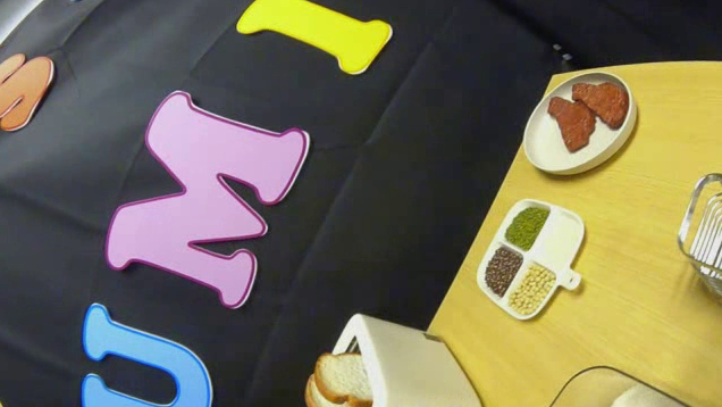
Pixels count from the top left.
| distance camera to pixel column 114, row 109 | 0.578 m |
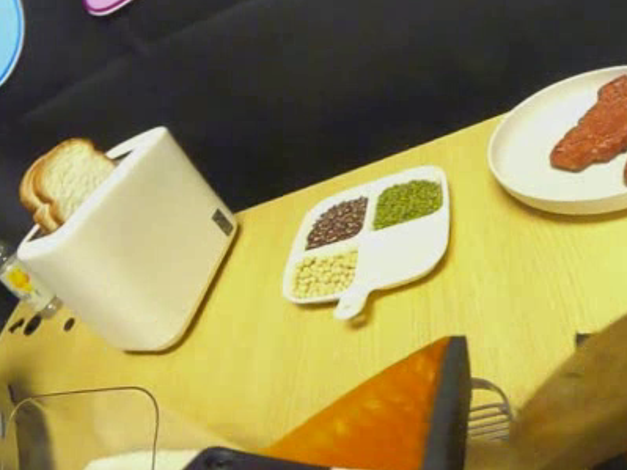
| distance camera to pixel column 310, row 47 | 0.592 m |
